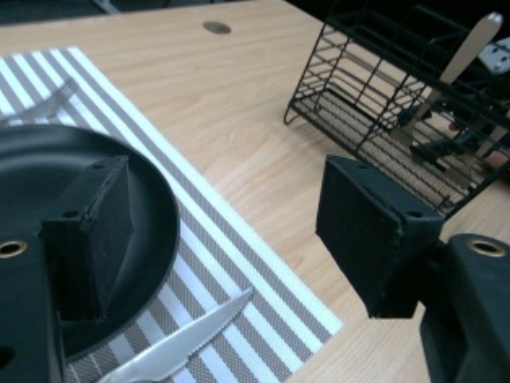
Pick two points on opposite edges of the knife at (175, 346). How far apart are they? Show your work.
Actual size ≈ 2.0 cm
Edges: (168, 336), (186, 363)
Size in the image = √((186 - 168)² + (363 - 336)²) = 32 px
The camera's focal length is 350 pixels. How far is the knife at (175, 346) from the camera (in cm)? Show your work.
Distance = focal length × actual size / size in the image = 350 × 2.0 / 32 = 21.9 cm
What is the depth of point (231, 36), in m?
0.583
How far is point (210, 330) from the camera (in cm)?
23.8
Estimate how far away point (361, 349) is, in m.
0.257
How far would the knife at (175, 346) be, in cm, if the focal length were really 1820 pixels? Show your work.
Distance = focal length × actual size / size in the image = 1820 × 2.0 / 32 = 113.8 cm
